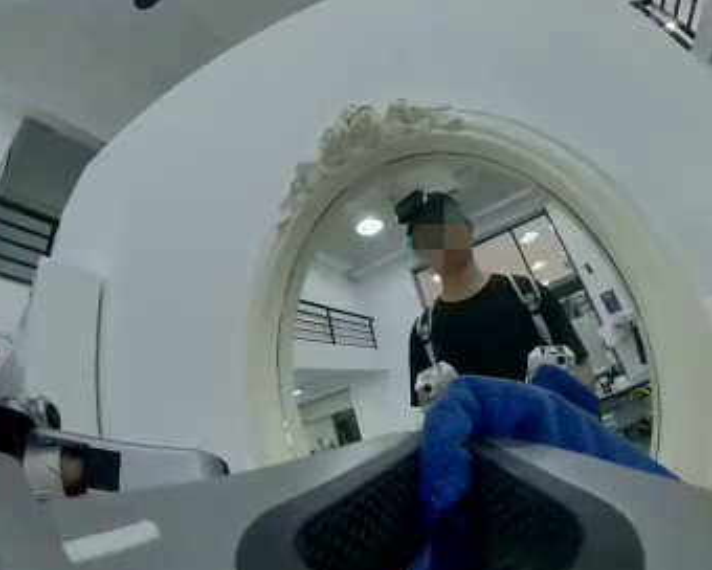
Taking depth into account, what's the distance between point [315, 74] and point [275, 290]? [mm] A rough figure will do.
They're about 502 mm apart.
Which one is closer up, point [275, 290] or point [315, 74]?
Should be point [275, 290].
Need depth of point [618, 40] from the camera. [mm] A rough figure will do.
The camera is 281 mm from point [618, 40].
